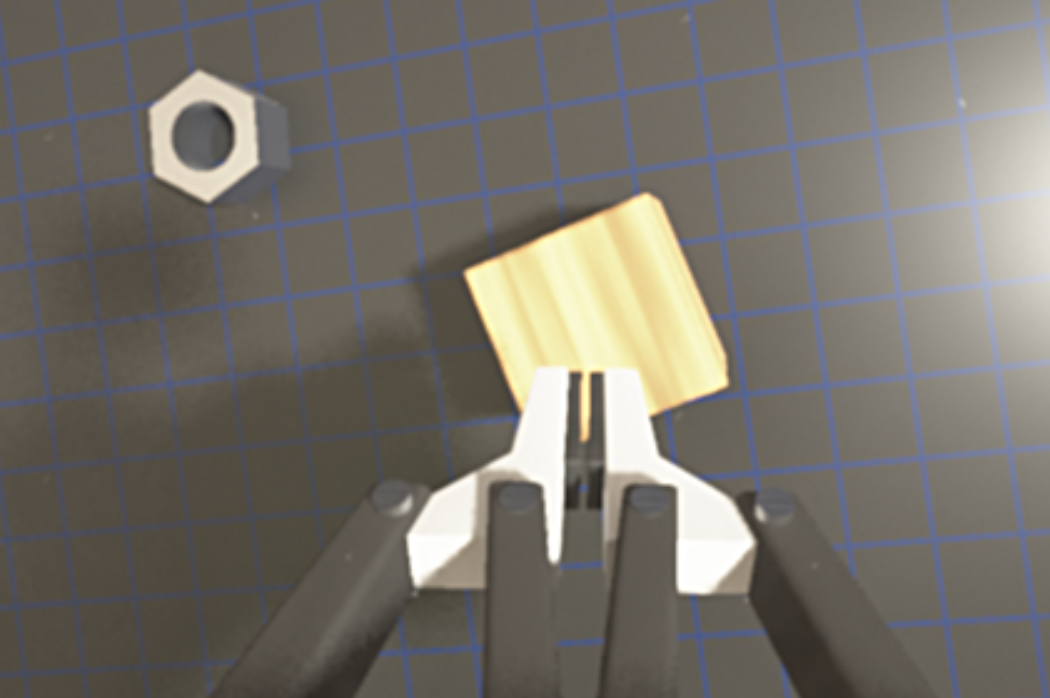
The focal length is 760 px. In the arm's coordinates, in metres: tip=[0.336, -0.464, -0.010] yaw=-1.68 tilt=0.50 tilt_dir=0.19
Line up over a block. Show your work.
Block: at (602, 307)
Going straight down, the gripper lands at: (620, 347)
Offset right in the image ~ -0.004 m
Offset up in the image ~ 0.009 m
Image right, in the arm's axes = (cos(yaw), sin(yaw)) = (cos(-1.68), sin(-1.68)) = (-0.109, -0.994)
Image up, in the arm's axes = (-sin(yaw), cos(yaw)) = (0.994, -0.109)
Move = offset right * image right + offset up * image up = -0.004 * (-0.109, -0.994) + 0.009 * (0.994, -0.109) = (0.009, 0.003) m
Goal = tip + move = (0.336, -0.464) + (0.009, 0.003) = (0.345, -0.461) m
Length of the move = sqrt(0.009**2 + 0.003**2) = 0.009 m
Lined up before moving (within 0.02 m)? 0.009 < 0.02, so yes
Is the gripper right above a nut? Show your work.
Nut: at (195, 128)
Going straight down, the gripper lands at: (620, 347)
Offset right in the image ~ -0.132 m
Offset up in the image ~ 0.054 m
Image right, in the arm's axes = (cos(yaw), sin(yaw)) = (cos(-1.68), sin(-1.68)) = (-0.109, -0.994)
Image up, in the arm's axes = (-sin(yaw), cos(yaw)) = (0.994, -0.109)
Move = offset right * image right + offset up * image up = -0.132 * (-0.109, -0.994) + 0.054 * (0.994, -0.109) = (0.068, 0.125) m
Goal = tip + move = (0.336, -0.464) + (0.068, 0.125) = (0.404, -0.339) m
Length of the move = sqrt(0.068**2 + 0.125**2) = 0.142 m
Lined up (within 0.02 m)? 0.142 >= 0.02, so no
